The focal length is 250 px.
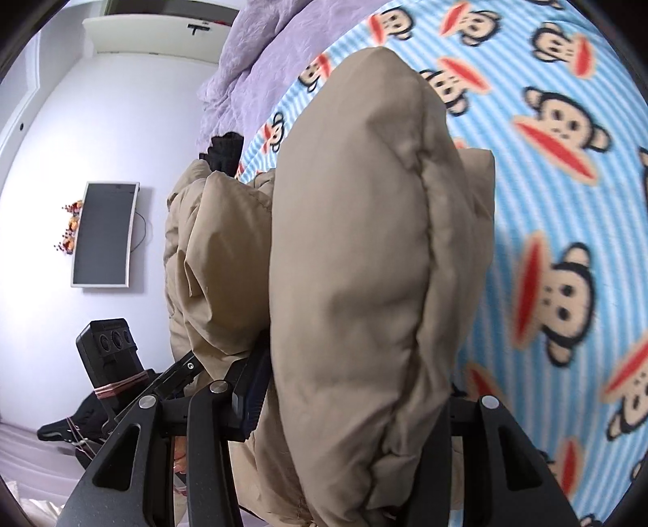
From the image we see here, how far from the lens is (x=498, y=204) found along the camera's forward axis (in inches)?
5.03

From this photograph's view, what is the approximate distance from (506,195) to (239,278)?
16.6 centimetres

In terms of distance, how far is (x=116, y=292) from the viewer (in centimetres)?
125.2

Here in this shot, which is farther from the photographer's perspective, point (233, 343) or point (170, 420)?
point (233, 343)

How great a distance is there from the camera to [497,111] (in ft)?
0.37

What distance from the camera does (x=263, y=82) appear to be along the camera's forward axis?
0.44 m

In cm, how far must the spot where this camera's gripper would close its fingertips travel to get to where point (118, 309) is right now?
173.7

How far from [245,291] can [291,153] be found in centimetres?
6.0

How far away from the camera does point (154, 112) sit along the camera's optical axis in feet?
4.79

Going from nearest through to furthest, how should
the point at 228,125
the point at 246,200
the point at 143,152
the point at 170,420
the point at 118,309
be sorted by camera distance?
the point at 170,420
the point at 246,200
the point at 228,125
the point at 118,309
the point at 143,152

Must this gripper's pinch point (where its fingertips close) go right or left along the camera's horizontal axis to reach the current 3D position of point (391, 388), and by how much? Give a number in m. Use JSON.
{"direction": "right", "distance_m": 0.017}

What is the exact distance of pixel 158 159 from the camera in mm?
1499

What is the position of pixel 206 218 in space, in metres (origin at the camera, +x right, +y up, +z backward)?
(-0.046, 0.024, -0.094)

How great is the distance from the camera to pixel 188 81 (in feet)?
5.42

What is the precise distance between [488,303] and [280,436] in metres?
0.15

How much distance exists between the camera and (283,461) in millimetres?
91

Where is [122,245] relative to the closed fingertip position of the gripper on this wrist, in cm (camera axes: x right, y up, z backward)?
(-128.0, 24.5, -113.9)

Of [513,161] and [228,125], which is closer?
[513,161]

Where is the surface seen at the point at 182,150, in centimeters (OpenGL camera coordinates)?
(-109.2, 103.2, -162.2)

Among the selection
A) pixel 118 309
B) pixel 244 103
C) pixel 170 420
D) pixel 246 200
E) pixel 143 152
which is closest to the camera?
pixel 170 420

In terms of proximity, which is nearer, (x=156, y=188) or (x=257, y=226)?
(x=257, y=226)

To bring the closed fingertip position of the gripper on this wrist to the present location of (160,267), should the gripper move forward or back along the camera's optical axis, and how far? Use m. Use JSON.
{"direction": "forward", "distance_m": 1.342}

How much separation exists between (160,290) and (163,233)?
0.41m

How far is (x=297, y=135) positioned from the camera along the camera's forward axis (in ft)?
0.28

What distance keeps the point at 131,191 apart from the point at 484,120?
6.277ft

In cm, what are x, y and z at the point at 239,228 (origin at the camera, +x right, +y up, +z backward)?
(-3.3, 2.1, -10.0)
